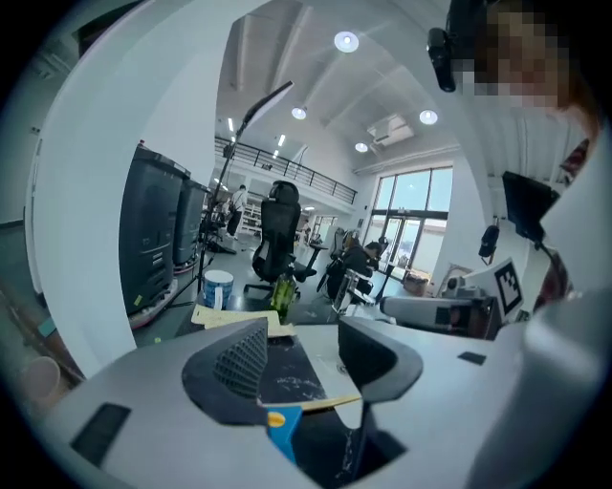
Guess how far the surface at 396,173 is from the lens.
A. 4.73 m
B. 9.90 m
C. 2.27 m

A. 4.73 m

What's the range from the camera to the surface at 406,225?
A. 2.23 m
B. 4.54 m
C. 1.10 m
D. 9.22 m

B. 4.54 m

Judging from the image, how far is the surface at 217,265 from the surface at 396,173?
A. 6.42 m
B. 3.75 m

A. 6.42 m

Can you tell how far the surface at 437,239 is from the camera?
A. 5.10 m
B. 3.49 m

B. 3.49 m

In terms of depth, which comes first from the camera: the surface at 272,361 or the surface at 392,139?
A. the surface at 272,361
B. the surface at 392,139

A. the surface at 272,361

